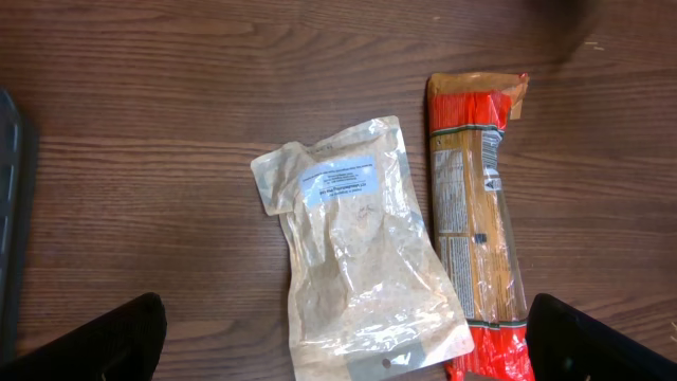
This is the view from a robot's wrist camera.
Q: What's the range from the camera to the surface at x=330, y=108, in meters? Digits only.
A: 0.347
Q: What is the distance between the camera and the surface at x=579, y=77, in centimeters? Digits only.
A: 41.2
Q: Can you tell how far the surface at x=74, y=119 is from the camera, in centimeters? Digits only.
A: 30.1
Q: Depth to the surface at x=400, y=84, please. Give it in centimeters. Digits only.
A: 36.5
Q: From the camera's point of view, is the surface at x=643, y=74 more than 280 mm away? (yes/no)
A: Yes
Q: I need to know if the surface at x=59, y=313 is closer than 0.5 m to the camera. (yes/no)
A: Yes
